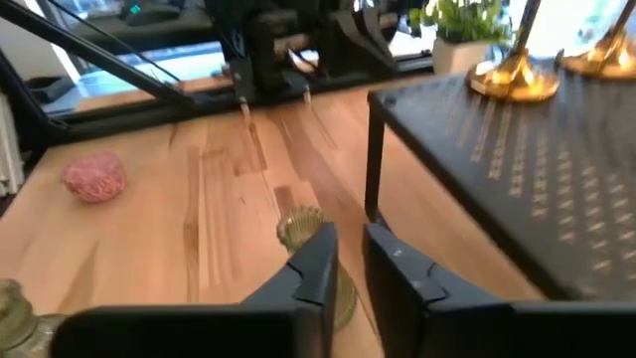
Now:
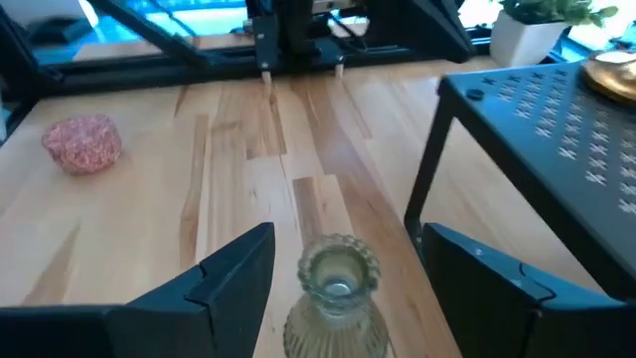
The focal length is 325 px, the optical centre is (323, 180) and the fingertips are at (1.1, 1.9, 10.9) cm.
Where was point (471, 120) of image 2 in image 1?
[391, 122]
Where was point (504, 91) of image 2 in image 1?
[412, 99]
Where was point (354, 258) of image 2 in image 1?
[317, 220]
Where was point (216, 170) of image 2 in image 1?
[209, 187]
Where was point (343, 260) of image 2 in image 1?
[307, 227]
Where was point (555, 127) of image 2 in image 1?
[443, 119]
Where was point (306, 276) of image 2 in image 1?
[286, 242]
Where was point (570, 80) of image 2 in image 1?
[457, 86]
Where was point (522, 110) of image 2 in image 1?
[424, 111]
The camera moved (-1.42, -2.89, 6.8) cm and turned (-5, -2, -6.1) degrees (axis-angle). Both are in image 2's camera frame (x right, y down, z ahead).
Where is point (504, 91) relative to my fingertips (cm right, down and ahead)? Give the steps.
Same point in image 1: (412, 99)
Lens distortion: small
Corrected for the turn = (412, 99) rotated by (5, 2, 6.1) degrees = (437, 78)
Disparity in x = 437 - 504 = -67 px
Pixels from centre = 437 - 323 = 114 px
Depth = (focal length · move right - pixels from centre · move ahead) / disparity = (325 · (-1.42) - 114 · 6.8) / (-67) = (-461.5 - 775.2) / (-67) = -1236.7 / (-67) = 18.5 cm
Right of the camera = (x - centre x) · depth / focal length = (504 - 323) · 18.5 / 325 = 10.3 cm
Down from the camera = (y - centre y) · depth / focal length = (91 - 180) · 18.5 / 325 = -5.1 cm
From the fingertips = (right, down, depth) - fingertips = (10.3, -5.1, 18.5) - (1.1, 1.9, 10.9) = (9.2, -7.0, 7.6) cm
Between the fingers? no
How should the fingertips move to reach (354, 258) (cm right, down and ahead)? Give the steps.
Same point in image 1: (317, 220)
Lens distortion: small
Corrected for the turn = (317, 220) rotated by (5, 2, 6.1) degrees = (326, 191)
Disparity in y = 191 - 258 = -67 px
Pixels from centre = 191 - 180 = 11 px
Depth = (focal length · move down - pixels from centre · move ahead) / disparity = (325 · (-2.89) - 11 · 6.8) / (-67) = (-939.25 - 74.8) / (-67) = -1014.05 / (-67) = 15.1 cm
Right of the camera = (x - centre x) · depth / focal length = (354 - 323) · 15.1 / 325 = 1.4 cm
Down from the camera = (y - centre y) · depth / focal length = (258 - 180) · 15.1 / 325 = 3.6 cm
From the fingertips = (right, down, depth) - fingertips = (1.4, 3.6, 15.1) - (1.1, 1.9, 10.9) = (0.3, 1.7, 4.2) cm
Between the fingers? no
